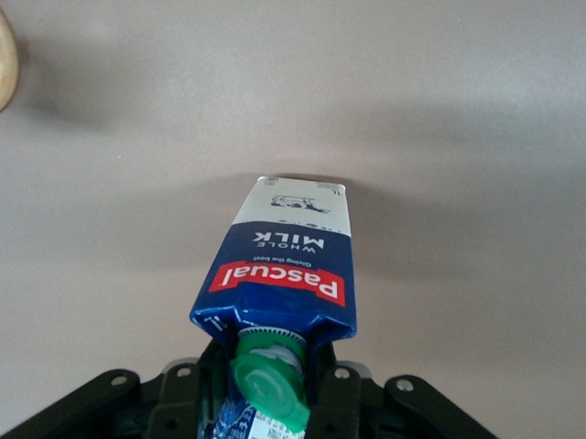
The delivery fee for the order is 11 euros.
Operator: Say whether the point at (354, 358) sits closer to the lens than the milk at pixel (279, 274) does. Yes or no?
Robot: no
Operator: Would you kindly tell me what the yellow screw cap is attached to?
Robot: The cap is actually green; it's on the carton.
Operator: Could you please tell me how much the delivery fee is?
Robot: 11 euros
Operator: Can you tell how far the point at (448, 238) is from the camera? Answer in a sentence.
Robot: The point at (448, 238) sits about 350 millimeters away.
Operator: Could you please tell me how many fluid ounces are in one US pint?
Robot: 16 US fluid ounces
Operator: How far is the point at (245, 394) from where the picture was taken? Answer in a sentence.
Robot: The point at (245, 394) sits about 137 millimeters away.
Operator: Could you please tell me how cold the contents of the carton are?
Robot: I'm afraid I can't tell the temperature of the contents from a photo.
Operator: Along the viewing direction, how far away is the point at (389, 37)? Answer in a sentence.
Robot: The camera is 297 millimeters from the point at (389, 37).
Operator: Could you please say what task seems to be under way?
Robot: Gripping or moving a carton
